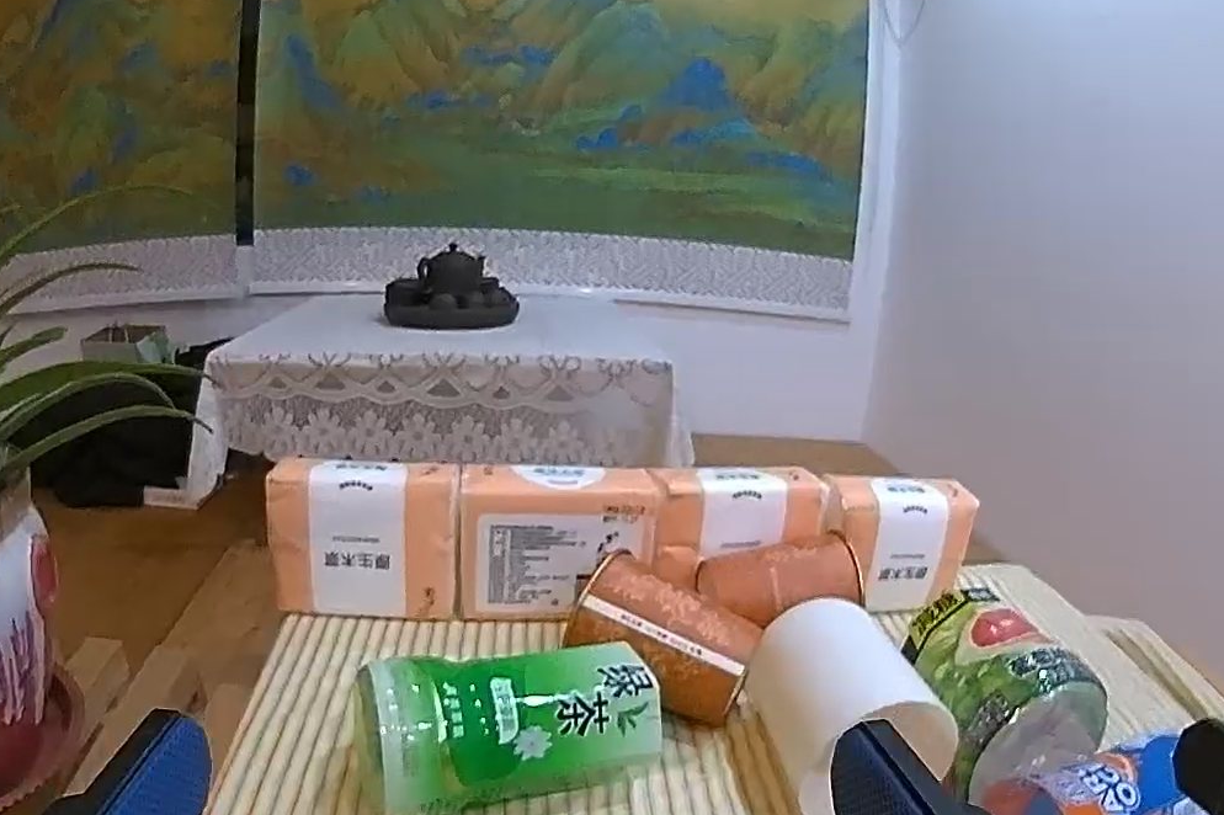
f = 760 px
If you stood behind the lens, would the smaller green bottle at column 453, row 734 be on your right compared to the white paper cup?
no

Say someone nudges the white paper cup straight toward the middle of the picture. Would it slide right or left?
left

